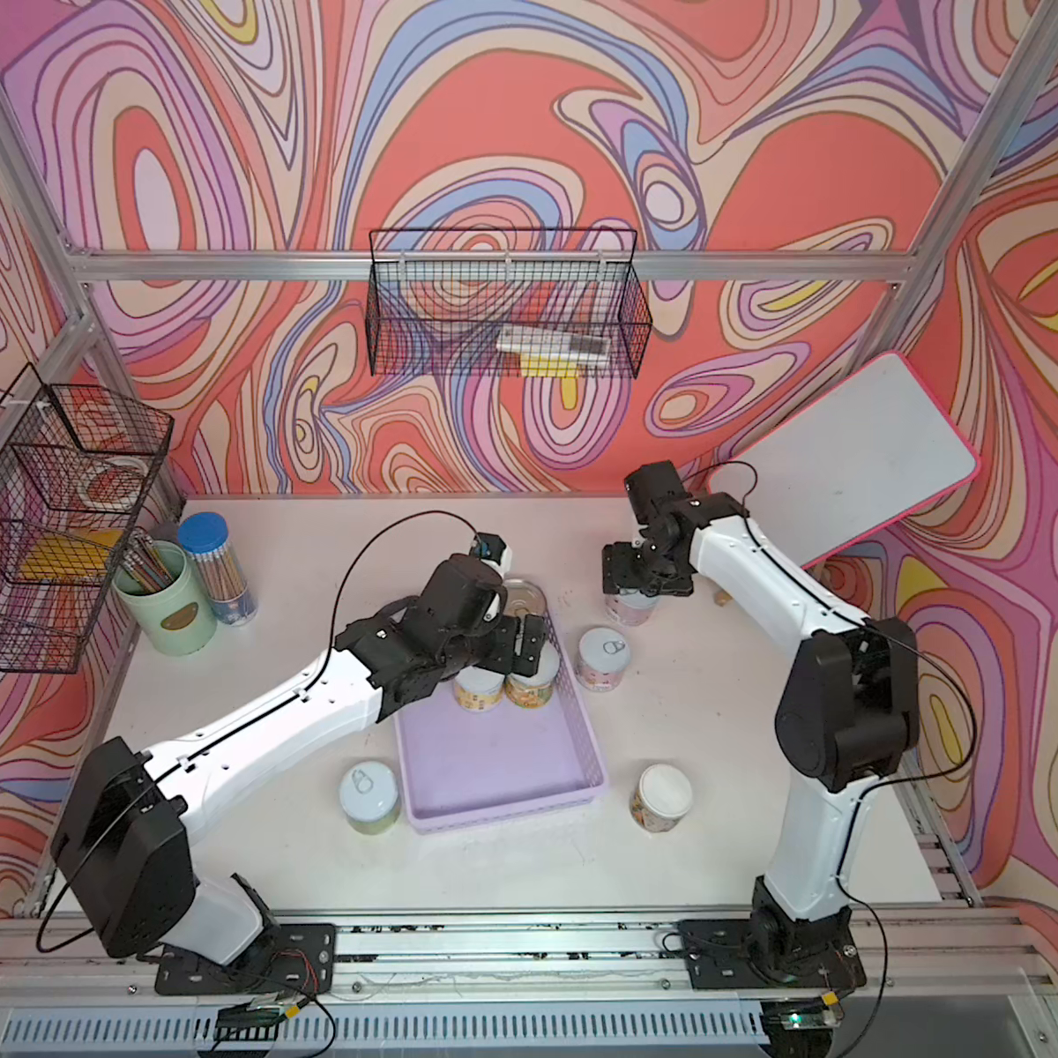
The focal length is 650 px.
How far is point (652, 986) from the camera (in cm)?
74.8
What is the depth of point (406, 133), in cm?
81.2
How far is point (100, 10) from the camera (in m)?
0.705
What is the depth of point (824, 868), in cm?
60.3
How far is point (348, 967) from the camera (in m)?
0.755
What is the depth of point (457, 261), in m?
0.891
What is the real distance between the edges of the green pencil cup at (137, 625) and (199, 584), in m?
0.111
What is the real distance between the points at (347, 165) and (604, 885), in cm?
97.6
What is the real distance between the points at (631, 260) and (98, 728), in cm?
103.5
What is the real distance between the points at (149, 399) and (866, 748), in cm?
109.9
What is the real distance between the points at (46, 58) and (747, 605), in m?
0.970
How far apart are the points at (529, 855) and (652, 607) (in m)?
0.388
